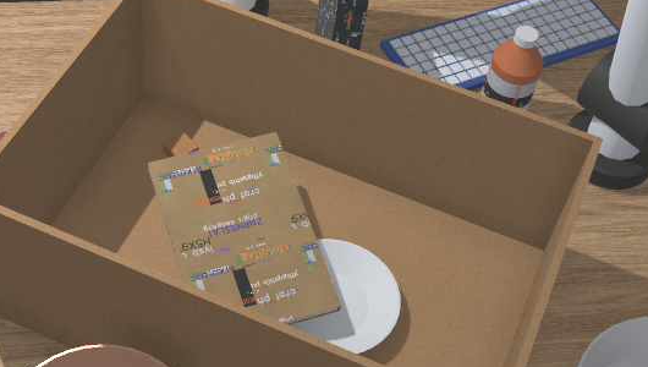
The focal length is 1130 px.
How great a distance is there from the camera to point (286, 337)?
1109 mm

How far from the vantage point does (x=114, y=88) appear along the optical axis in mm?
1453

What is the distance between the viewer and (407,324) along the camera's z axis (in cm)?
138.4

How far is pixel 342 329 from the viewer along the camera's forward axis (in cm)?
136.4

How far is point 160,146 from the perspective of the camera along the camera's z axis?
59.76 inches

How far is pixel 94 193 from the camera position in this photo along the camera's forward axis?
1.46m

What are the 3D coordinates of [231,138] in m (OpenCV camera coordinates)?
(-0.126, -0.061, 1.540)

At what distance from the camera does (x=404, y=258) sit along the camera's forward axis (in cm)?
144.6

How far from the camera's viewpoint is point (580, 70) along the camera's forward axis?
1.70 meters

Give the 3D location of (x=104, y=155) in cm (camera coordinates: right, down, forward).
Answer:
(-29.2, -3.7, 149.7)

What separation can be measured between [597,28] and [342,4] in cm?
45.1

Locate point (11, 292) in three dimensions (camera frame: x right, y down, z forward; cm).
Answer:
(-35.5, 12.4, 127.4)

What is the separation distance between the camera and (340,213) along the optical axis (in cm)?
148.0

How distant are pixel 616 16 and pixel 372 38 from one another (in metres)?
0.40

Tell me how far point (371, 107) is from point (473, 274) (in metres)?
0.25
